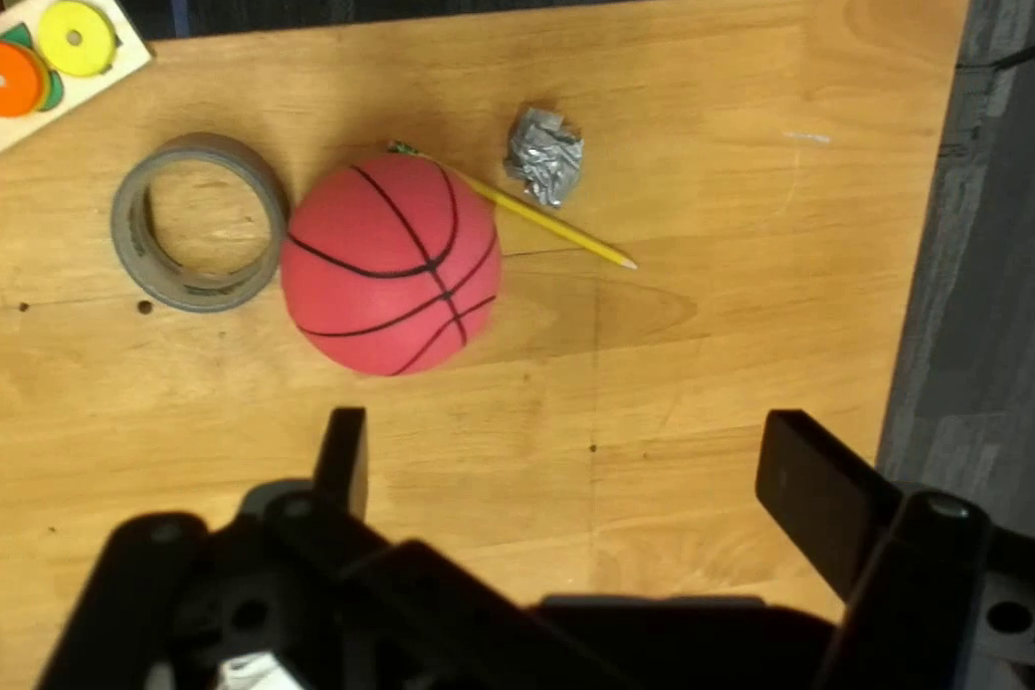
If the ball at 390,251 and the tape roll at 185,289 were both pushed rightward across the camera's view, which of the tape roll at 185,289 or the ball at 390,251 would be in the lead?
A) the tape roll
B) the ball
B
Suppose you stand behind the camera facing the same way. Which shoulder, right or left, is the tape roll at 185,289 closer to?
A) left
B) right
A
